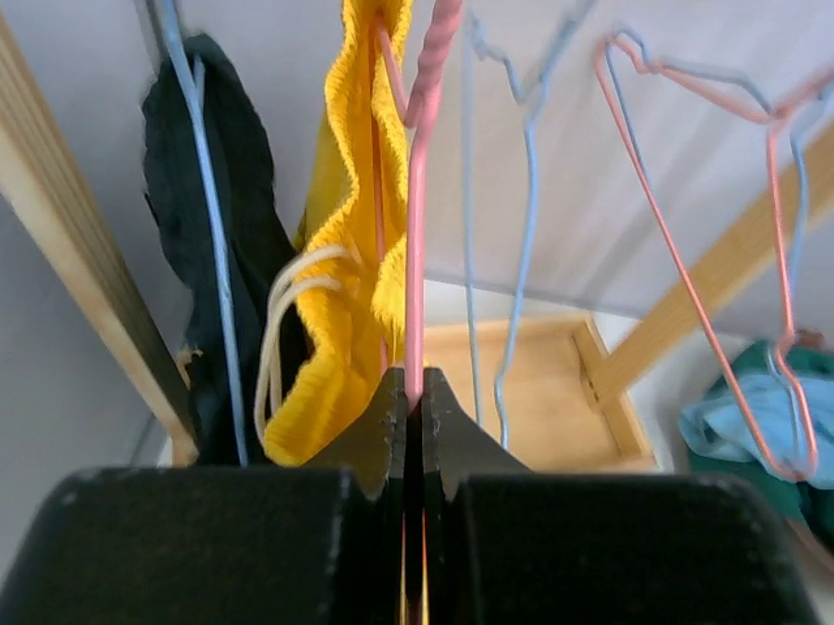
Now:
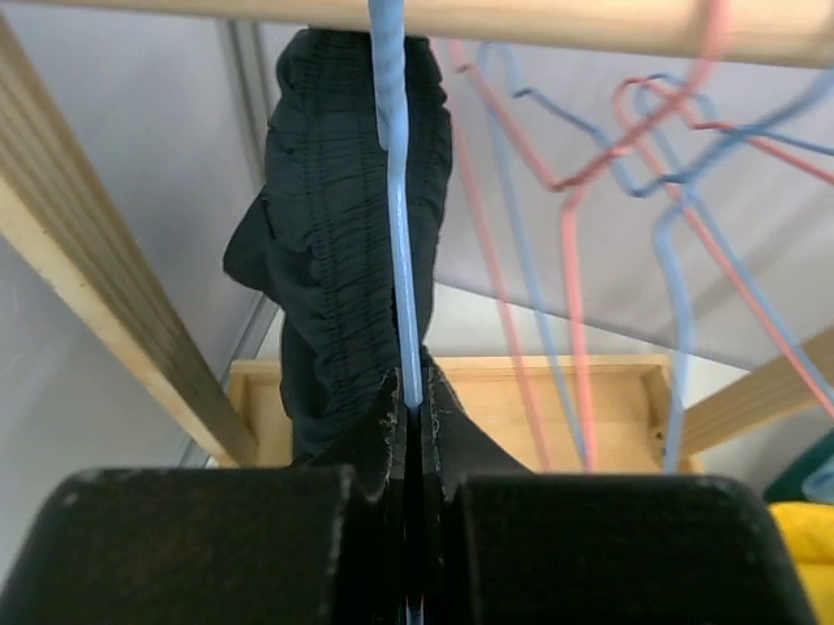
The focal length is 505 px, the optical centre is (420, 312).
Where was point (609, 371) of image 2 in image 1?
[543, 332]
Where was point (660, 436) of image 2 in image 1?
[591, 385]
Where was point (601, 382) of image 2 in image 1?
[537, 342]
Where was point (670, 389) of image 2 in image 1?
[595, 343]
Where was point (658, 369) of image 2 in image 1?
[584, 325]
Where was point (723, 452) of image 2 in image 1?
[650, 393]
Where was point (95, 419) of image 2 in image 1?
[48, 400]
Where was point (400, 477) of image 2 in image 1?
on the gripper
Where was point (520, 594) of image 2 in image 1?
on the gripper
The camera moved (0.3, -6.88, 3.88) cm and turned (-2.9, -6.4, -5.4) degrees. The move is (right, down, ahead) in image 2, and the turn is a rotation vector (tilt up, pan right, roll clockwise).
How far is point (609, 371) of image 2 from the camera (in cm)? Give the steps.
In image 1: (543, 332)
Lens distortion: small
Corrected for the turn = (543, 332) rotated by (2.9, 6.4, 5.4) degrees = (603, 321)
Shift in y = 321 − 371 = -50 px
Pixels from centre = 321 − 312 = 9 px
Depth = (focal length × move down − pixels from centre × move ahead) / shift = (505 × (-6.88) − 9 × 3.88) / (-50) = (-3474.4 − 34.92) / (-50) = -3509.32 / (-50) = 70.2 cm
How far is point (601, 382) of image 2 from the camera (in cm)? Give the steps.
In image 1: (537, 342)
Lens distortion: small
Corrected for the turn = (537, 342) rotated by (2.9, 6.4, 5.4) degrees = (596, 331)
Shift in y = 331 − 382 = -51 px
Pixels from centre = 331 − 312 = 19 px
Depth = (focal length × move down − pixels from centre × move ahead) / shift = (505 × (-6.88) − 19 × 3.88) / (-51) = (-3474.4 − 73.72) / (-51) = -3548.12 / (-51) = 69.6 cm
